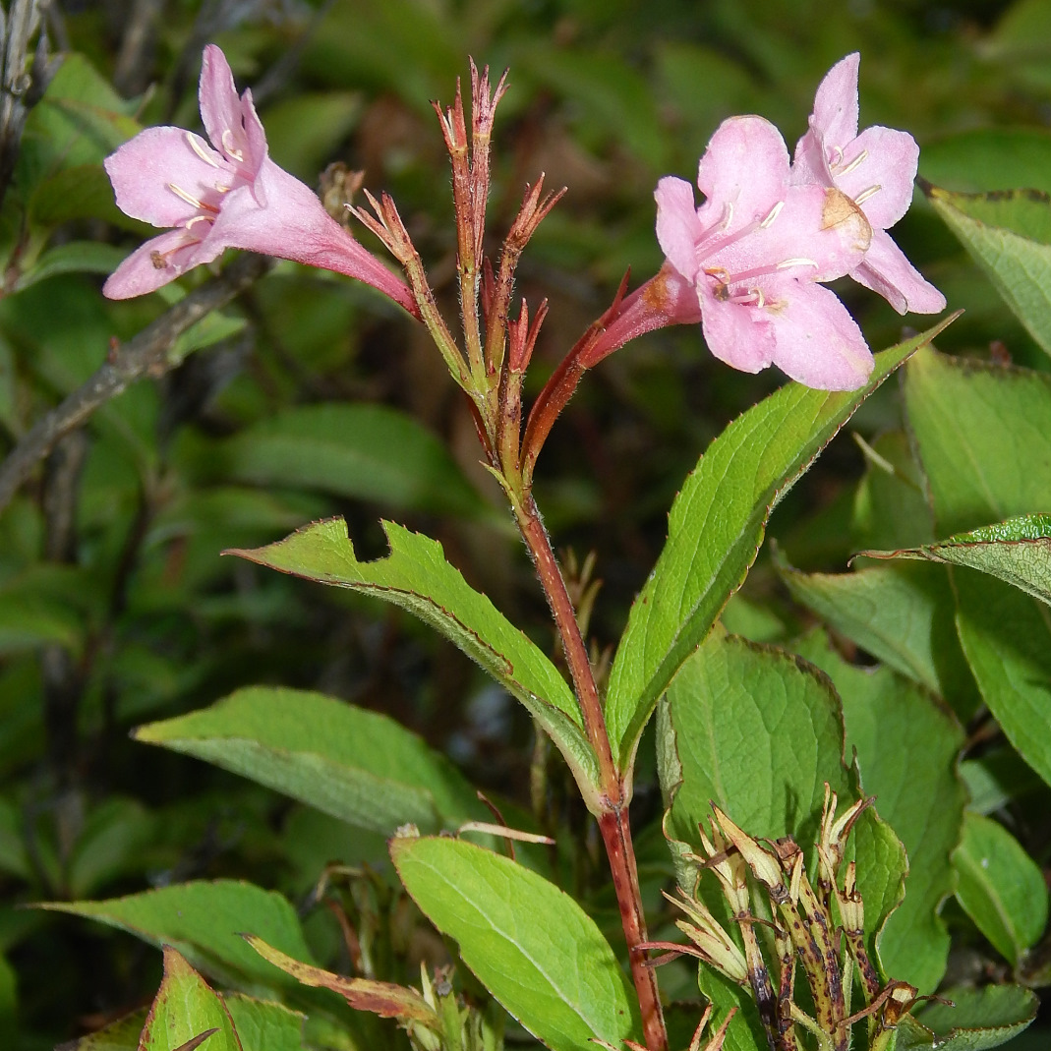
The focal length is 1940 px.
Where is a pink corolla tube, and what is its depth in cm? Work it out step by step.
Location: (226, 200)
Opposite edges: (111, 153), (416, 307)
Span in the image = sqrt((416 - 111)^2 + (307 - 153)^2) = 342 px
Actual span ≈ 3.2 cm
Depth = focal length * actual span / span in the image = 1940 * 3.2 / 342 = 18.2 cm
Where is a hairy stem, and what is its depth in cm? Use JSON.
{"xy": [606, 772], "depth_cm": 17.1}
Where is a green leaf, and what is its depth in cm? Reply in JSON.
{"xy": [1000, 481], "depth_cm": 20.6}
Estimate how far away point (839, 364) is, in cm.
16.8
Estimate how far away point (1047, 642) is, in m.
0.20
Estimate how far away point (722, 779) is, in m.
0.19
